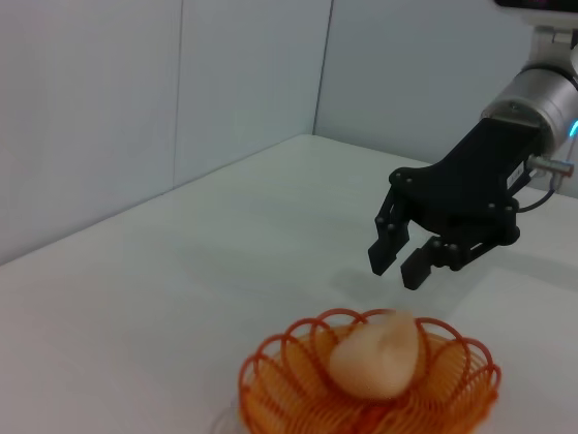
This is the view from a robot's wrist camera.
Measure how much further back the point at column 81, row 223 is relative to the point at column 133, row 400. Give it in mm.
188
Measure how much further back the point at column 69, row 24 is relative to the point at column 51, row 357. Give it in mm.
85
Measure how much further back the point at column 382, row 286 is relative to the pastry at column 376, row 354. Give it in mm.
148
